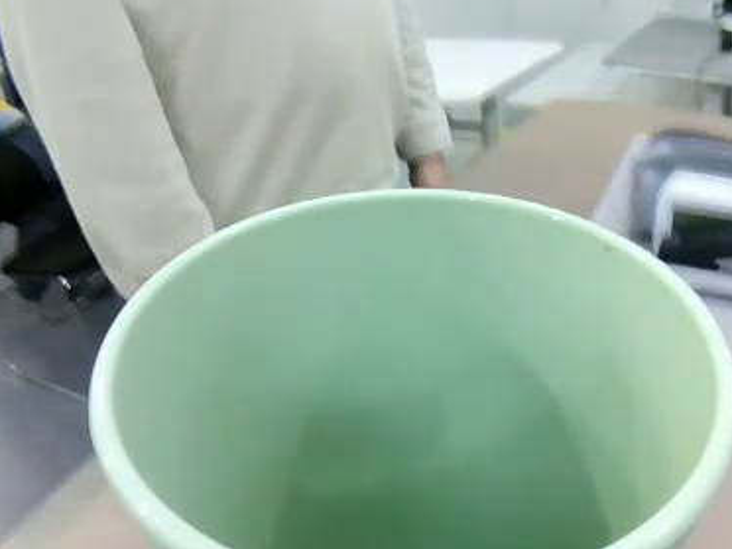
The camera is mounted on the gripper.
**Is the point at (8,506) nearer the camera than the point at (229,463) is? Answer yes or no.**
No.

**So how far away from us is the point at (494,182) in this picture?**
31.2 inches.

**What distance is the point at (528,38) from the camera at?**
134.8 inches.

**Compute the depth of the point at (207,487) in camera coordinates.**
4.4 inches.

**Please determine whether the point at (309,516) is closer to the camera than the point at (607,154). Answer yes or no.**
Yes.

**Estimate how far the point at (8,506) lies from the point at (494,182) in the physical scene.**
63.4 inches.

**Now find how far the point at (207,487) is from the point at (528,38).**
143.1 inches.

